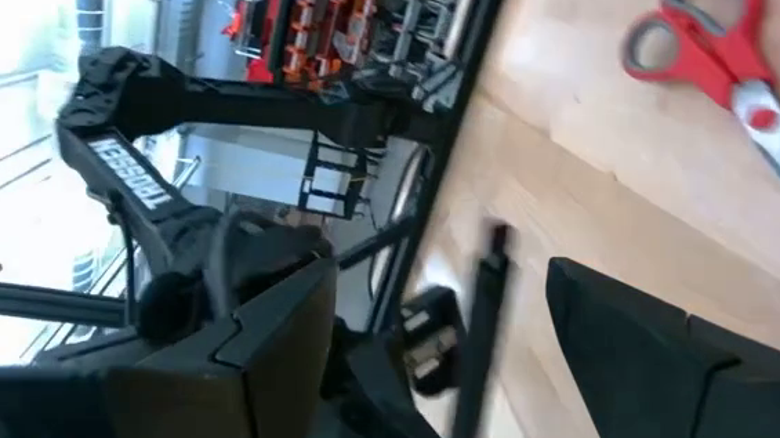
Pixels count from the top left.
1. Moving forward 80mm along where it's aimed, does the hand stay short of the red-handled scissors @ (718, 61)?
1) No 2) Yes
2
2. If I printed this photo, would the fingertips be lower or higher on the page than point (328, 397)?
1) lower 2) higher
2
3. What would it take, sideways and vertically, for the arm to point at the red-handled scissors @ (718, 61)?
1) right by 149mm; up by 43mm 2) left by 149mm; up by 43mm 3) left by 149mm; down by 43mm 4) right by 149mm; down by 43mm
1
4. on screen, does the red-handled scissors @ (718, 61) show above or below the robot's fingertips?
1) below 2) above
2
